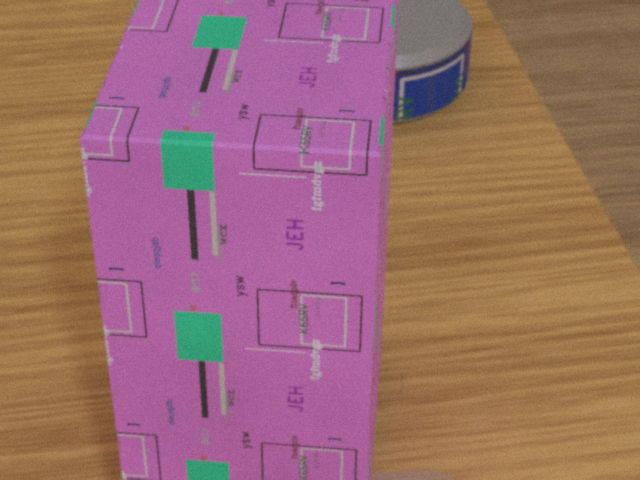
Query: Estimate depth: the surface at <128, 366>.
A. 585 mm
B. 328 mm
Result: B
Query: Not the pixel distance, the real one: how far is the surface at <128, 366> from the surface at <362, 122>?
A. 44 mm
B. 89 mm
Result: B
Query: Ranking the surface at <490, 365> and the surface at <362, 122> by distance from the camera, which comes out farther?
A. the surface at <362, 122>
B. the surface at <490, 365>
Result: B
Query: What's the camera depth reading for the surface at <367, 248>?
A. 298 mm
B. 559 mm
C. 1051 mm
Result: A
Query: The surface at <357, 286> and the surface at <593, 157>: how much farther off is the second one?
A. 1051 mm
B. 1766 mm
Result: B
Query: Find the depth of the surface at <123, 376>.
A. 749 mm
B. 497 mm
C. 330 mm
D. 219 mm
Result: C
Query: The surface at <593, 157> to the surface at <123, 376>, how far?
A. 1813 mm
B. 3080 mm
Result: A
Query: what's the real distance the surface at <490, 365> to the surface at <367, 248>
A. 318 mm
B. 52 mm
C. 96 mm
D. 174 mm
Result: D
